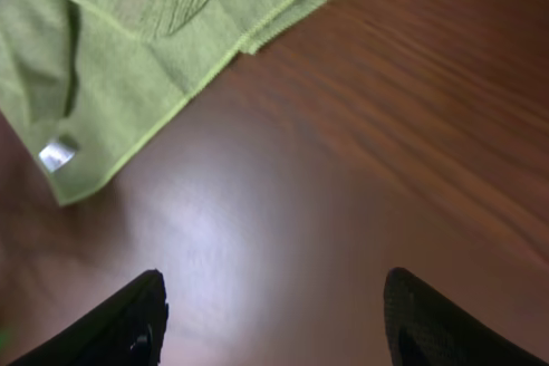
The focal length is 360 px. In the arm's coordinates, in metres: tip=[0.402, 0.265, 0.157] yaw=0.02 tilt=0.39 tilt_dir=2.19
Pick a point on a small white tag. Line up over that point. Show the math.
Small white tag: pixel (56, 154)
Where the gripper would land: (324, 187)
Offset right in the image ≈ -0.231 m
Offset up in the image ≈ 0.017 m
Image right, in the arm's axes = (cos(yaw), sin(yaw)) = (cos(0.02), sin(0.02)) = (1.000, 0.020)
Image up, in the arm's axes = (-sin(yaw), cos(yaw)) = (-0.020, 1.000)
Move = offset right · image right + offset up · image up = -0.231 · (1.000, 0.020) + 0.017 · (-0.020, 1.000) = (-0.231, 0.012) m
Target = tip + move = (0.402, 0.265) + (-0.231, 0.012) = (0.171, 0.277) m
Length of the move = √((-0.231)² + 0.012²) = 0.231 m
Already lined up (within 0.02 m)? 0.231 ≥ 0.02, so no
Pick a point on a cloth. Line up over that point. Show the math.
Cloth: pixel (100, 41)
Where the gripper would land: (324, 187)
Offset right in the image ≈ -0.179 m
Offset up in the image ≈ 0.109 m
Image right, in the arm's axes = (cos(yaw), sin(yaw)) = (cos(0.02), sin(0.02)) = (1.000, 0.020)
Image up, in the arm's axes = (-sin(yaw), cos(yaw)) = (-0.020, 1.000)
Move = offset right · image right + offset up · image up = -0.179 · (1.000, 0.020) + 0.109 · (-0.020, 1.000) = (-0.181, 0.105) m
Target = tip + move = (0.402, 0.265) + (-0.181, 0.105) = (0.221, 0.370) m
Length of the move = √((-0.181)² + 0.105²) = 0.209 m
Already lined up (within 0.02 m)? 0.209 ≥ 0.02, so no
